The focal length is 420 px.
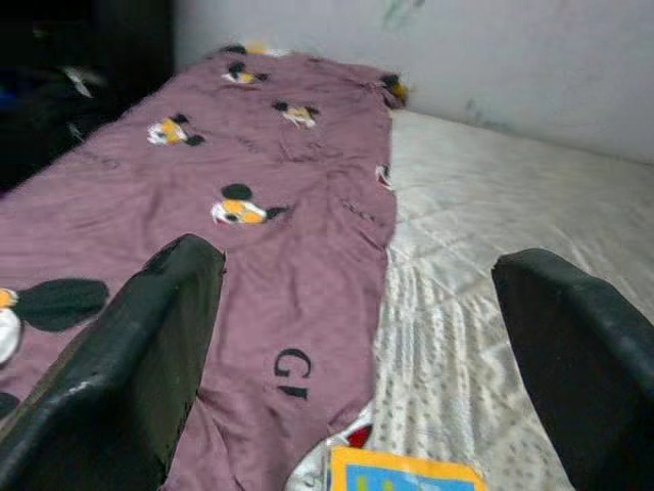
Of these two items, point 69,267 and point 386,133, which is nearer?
point 69,267

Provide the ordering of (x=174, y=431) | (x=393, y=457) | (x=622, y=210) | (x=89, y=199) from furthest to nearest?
(x=622, y=210), (x=89, y=199), (x=393, y=457), (x=174, y=431)

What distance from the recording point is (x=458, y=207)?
2.943ft

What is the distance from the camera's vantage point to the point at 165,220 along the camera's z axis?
667 millimetres

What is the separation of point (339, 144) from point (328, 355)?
61.2cm

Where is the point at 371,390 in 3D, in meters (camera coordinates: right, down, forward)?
(0.050, 0.165, 0.471)

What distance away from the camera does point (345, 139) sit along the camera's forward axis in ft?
3.342

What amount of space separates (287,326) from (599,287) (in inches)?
18.53

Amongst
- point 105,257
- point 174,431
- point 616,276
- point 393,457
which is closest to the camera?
point 174,431

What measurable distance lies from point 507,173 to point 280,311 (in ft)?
2.675

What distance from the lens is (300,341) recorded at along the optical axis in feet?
1.665

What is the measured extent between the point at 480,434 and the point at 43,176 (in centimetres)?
78.8

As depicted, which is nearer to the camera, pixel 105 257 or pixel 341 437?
pixel 341 437

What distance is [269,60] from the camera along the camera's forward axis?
4.131 feet

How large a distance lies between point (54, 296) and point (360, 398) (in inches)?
15.14

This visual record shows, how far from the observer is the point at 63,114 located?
41.37 inches

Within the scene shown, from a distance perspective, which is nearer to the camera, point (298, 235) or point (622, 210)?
point (298, 235)

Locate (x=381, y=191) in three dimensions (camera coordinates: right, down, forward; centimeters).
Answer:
(11.1, -10.4, 85.4)

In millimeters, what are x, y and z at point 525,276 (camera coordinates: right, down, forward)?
(42, 7, 88)

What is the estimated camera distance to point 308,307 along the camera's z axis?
1.811 ft

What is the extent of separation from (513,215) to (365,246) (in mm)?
407

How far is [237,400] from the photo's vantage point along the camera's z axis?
365mm

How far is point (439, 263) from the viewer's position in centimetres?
72.4
